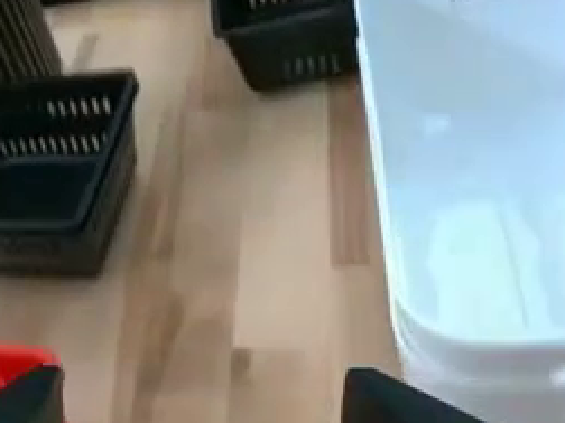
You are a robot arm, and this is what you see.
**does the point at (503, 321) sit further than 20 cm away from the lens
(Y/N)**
Y

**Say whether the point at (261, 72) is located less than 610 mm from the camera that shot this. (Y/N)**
Y

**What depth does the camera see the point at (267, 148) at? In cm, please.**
42.2 cm

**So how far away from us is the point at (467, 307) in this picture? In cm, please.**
31.6 cm

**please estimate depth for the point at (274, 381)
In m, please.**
0.319 m

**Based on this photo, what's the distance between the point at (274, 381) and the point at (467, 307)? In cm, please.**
8.5 cm

